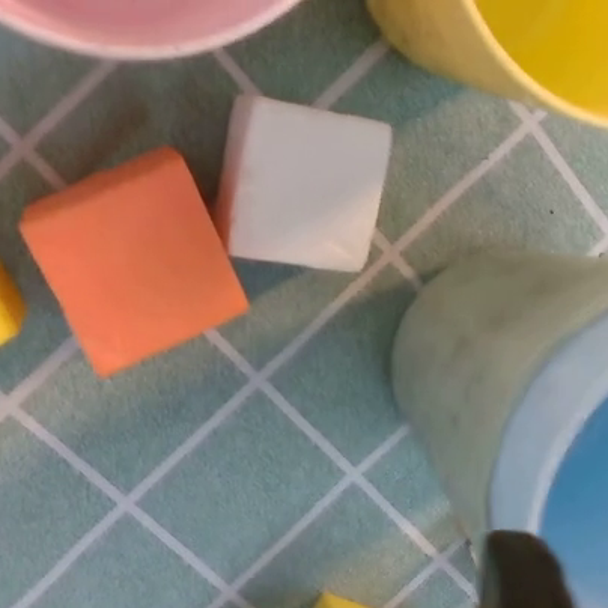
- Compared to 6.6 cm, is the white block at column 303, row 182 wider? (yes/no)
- no
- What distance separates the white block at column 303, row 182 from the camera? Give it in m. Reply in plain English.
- The distance from the camera to the white block at column 303, row 182 is 0.200 m.
